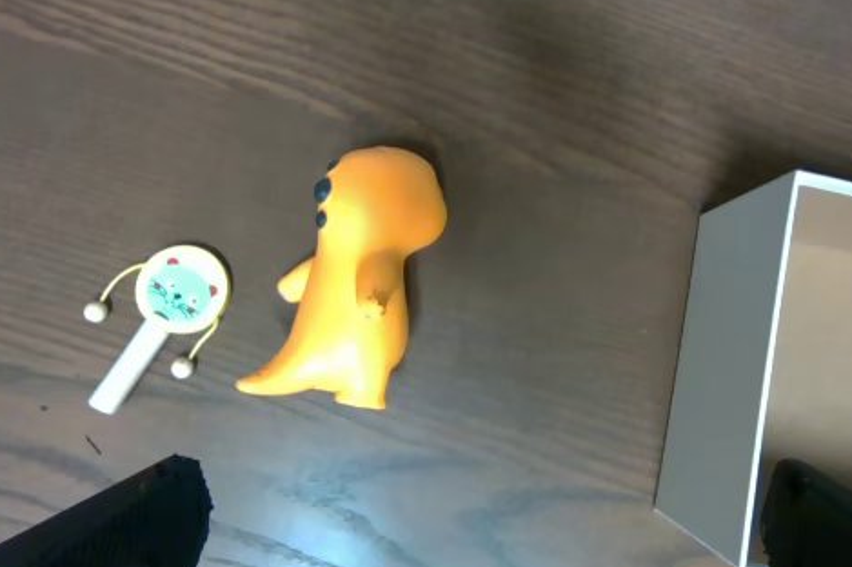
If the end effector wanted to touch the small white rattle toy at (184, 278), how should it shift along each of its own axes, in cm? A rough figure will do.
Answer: The TCP reaches the small white rattle toy at (184, 278) after a tool-frame translation of 17 centimetres to the left, 7 centimetres down and 23 centimetres forward.
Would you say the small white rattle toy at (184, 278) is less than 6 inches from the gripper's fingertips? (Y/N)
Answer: N
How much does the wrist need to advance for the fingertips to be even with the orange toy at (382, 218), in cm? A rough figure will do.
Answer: The forward distance from the fingertips along the gripper's axis to the orange toy at (382, 218) is 21 centimetres.
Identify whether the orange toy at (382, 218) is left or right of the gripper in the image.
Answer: Compared with the jaws, the orange toy at (382, 218) is off to the left.
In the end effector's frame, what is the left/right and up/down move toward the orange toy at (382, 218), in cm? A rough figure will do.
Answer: To line the gripper up with the orange toy at (382, 218) in its own frame, it should move 5 centimetres to the left and 3 centimetres down.
